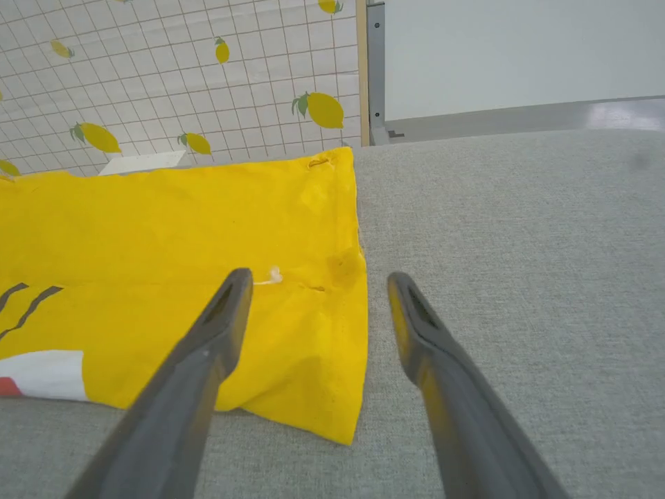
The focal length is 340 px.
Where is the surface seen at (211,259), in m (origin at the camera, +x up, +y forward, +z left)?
(-0.007, 0.235, 0.084)

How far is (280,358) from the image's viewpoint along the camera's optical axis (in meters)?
0.16

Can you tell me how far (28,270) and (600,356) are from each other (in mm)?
374

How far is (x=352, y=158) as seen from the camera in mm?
323

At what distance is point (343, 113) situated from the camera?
81.2 cm

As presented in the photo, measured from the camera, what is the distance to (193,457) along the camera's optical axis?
2.43 inches

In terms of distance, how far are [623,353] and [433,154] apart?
218mm

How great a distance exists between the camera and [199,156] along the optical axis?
35.06 inches

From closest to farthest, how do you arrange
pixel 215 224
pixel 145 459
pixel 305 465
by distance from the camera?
pixel 145 459
pixel 305 465
pixel 215 224

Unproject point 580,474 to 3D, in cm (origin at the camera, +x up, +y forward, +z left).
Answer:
(-8.9, 13.9, -9.8)

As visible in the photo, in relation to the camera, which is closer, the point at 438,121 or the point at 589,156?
the point at 589,156

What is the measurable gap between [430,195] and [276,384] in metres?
0.19

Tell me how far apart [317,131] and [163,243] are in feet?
2.17

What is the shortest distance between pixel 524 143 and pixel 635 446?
27.2 cm

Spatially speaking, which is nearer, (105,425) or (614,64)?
(105,425)

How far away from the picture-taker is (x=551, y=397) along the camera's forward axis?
16.0 centimetres

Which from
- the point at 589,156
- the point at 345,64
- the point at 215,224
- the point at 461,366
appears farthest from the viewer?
the point at 345,64

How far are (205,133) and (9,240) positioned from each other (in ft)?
2.10

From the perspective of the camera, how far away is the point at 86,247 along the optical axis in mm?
260

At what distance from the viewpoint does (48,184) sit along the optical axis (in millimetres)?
336

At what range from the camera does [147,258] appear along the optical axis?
24.1 cm

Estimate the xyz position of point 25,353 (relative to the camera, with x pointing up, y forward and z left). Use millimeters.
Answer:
(-62, 186, 181)
